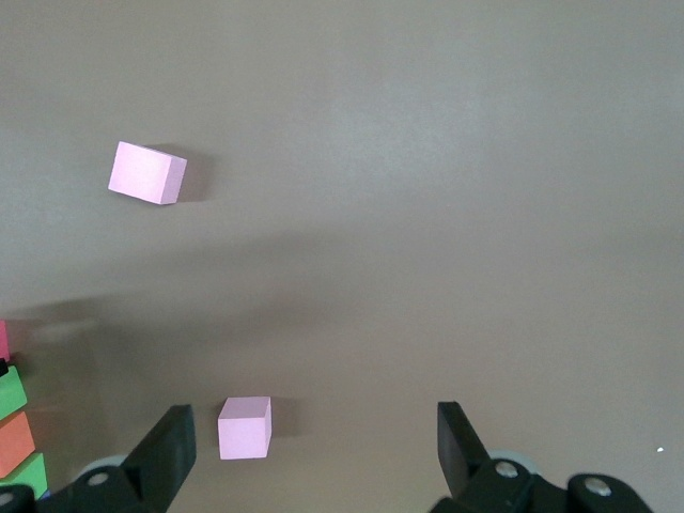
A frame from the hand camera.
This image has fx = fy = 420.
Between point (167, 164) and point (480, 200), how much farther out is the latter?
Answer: Around 8.4 cm.
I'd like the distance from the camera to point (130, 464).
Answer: Around 11.3 cm.
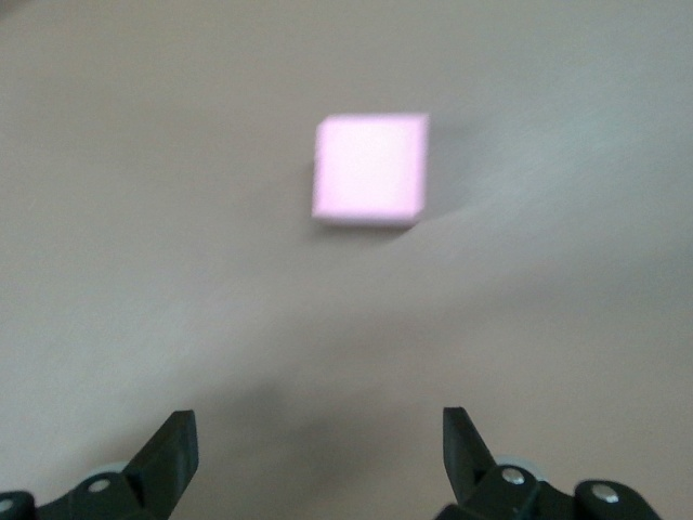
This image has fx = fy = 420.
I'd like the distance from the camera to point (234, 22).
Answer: Around 33.4 cm.
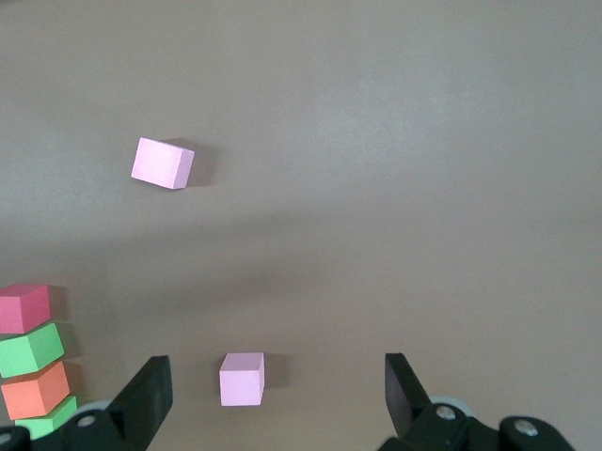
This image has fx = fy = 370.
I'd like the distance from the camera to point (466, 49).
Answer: Around 54.2 cm.
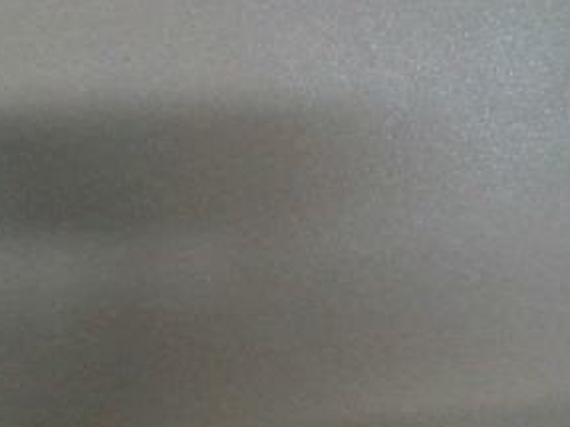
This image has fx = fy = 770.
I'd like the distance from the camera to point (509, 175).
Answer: Around 18.9 cm.
